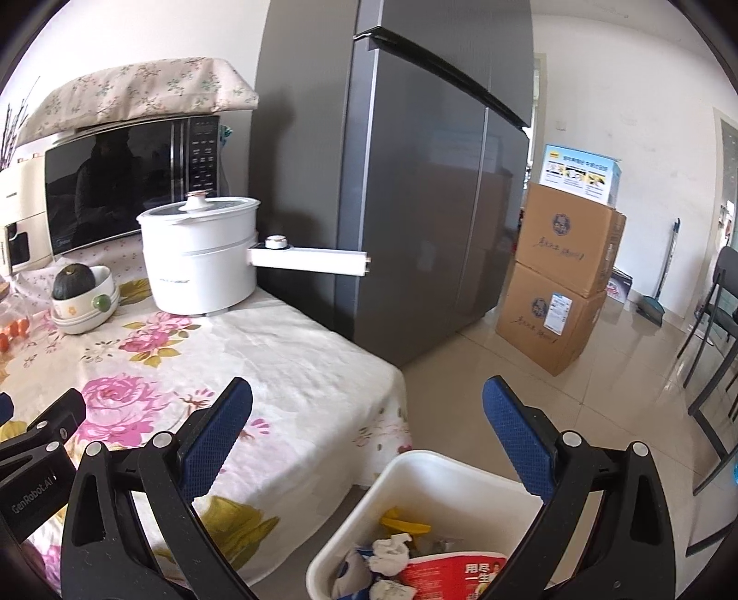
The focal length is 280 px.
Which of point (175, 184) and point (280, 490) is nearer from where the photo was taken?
point (280, 490)

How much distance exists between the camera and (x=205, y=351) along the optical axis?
35.4cm

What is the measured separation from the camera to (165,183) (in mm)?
468

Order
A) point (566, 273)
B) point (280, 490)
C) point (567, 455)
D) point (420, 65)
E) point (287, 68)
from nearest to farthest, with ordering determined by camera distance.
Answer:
point (567, 455), point (280, 490), point (420, 65), point (287, 68), point (566, 273)

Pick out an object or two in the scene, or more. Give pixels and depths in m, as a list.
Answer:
- brown cardboard boxes (563, 277): 0.773 m
- white plastic bin (414, 479): 0.309 m
- grey metal fridge (414, 184): 0.534 m

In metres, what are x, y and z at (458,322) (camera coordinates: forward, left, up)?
(0.941, -0.305, -0.071)

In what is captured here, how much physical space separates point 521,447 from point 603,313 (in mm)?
1908

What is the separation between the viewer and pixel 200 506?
162 mm

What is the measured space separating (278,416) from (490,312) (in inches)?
44.81

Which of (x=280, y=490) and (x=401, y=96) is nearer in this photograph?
(x=280, y=490)

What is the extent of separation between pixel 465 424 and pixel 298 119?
33.63 inches

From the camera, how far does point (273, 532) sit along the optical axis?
23.1cm

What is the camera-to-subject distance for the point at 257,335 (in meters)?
0.405

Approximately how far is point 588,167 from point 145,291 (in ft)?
4.080

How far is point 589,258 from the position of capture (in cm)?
68.0

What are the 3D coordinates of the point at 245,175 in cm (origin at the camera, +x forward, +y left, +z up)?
(85.1, 42.7, 43.5)

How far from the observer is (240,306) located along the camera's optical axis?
1.552 feet

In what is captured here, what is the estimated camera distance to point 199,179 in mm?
515
